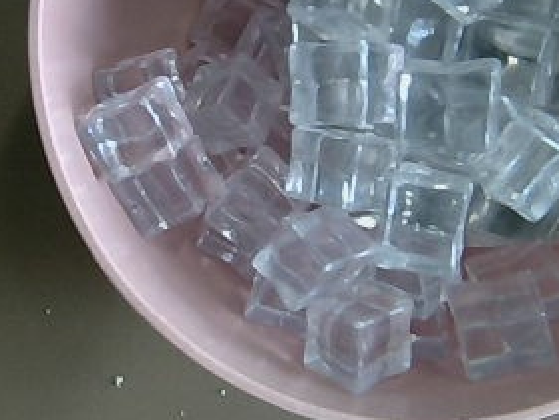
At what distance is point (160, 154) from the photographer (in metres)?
0.264

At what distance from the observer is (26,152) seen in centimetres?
32.3

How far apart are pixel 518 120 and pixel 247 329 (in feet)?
0.312

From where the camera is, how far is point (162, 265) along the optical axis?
26.8 cm

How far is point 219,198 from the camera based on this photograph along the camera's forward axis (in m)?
0.277

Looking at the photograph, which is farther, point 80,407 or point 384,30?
point 80,407

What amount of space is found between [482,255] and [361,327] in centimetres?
4.5

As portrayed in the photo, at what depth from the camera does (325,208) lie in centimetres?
25.2

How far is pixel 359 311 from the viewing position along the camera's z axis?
10.06 inches

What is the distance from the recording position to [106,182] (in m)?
0.263

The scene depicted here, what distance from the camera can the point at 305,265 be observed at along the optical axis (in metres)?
0.255

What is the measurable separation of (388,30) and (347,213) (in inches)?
1.95

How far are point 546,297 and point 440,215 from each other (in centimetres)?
4.8

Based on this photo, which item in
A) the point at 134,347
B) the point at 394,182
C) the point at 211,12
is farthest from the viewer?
the point at 134,347

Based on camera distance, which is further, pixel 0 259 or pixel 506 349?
pixel 0 259

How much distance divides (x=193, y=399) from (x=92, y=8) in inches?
5.74

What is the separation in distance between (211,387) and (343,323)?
0.092 metres

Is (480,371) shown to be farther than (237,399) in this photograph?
No

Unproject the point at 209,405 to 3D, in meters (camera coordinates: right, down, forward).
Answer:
(-0.025, 0.070, 0.332)

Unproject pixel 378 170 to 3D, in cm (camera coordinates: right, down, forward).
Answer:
(2.6, -1.0, 24.8)

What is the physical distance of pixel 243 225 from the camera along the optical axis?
27.6 centimetres

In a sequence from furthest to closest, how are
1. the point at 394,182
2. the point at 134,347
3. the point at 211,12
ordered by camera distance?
the point at 134,347, the point at 211,12, the point at 394,182

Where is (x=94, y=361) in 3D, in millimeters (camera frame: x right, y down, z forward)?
(-67, 55, 327)
